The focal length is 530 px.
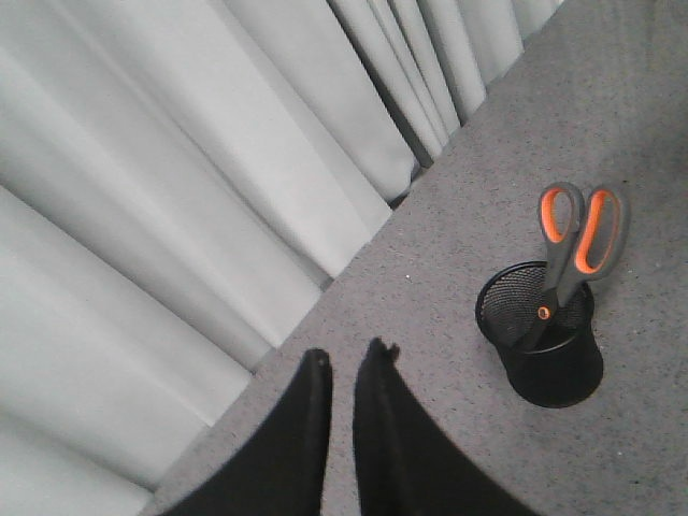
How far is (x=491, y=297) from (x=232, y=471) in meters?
0.410

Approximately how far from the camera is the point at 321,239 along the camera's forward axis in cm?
64.5

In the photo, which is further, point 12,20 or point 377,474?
point 12,20

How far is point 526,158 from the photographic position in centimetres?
68.7

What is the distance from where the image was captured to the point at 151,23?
455mm

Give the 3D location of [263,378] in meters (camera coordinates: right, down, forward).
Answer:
(-0.094, 0.166, 0.618)

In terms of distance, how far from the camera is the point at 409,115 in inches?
28.69

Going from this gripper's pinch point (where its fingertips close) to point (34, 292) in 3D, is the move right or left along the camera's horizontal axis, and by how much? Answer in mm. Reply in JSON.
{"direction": "left", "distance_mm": 240}

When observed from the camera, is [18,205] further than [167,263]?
No

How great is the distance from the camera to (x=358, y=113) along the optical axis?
2.220 feet

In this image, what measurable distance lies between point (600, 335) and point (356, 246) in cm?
30.6

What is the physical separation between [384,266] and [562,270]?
11.19 inches

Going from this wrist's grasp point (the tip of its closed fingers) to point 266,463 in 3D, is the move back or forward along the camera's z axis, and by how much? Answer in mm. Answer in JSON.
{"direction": "back", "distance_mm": 46}

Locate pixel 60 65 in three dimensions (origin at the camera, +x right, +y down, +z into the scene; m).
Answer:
(-0.219, -0.132, 0.412)

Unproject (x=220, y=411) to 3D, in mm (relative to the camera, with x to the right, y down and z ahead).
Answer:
(-138, 194, 592)

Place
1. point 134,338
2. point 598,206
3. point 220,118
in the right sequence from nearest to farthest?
point 598,206 → point 134,338 → point 220,118

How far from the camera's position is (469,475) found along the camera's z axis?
7.0 cm

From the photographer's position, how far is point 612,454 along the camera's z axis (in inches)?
16.43

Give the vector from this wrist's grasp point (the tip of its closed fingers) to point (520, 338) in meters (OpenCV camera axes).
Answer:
(0.143, 0.049, 0.314)

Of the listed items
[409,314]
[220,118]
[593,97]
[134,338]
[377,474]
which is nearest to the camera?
[377,474]

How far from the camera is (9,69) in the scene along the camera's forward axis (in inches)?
15.30

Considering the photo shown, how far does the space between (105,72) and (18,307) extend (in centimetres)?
20.3

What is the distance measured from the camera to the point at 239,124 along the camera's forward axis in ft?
1.722

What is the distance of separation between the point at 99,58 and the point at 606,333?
501mm

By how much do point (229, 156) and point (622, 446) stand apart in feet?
1.424

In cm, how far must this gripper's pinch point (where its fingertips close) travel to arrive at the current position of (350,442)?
43.5

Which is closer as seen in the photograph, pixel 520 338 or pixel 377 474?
pixel 377 474
